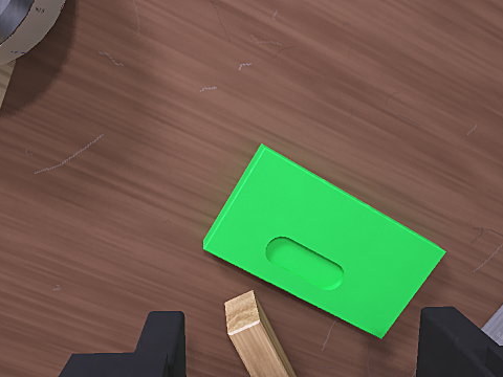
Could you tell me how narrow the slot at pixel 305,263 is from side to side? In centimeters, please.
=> roughly 1.3 cm
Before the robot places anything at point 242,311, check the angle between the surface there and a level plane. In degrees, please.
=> roughly 90°
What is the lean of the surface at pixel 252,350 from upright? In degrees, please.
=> roughly 90°
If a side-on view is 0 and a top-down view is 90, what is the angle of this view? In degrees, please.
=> roughly 73°
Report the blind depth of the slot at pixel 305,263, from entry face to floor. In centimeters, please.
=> roughly 0.3 cm
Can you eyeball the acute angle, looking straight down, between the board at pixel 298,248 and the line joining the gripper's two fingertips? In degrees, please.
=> roughly 30°
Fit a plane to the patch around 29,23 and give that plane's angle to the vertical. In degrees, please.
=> roughly 0°
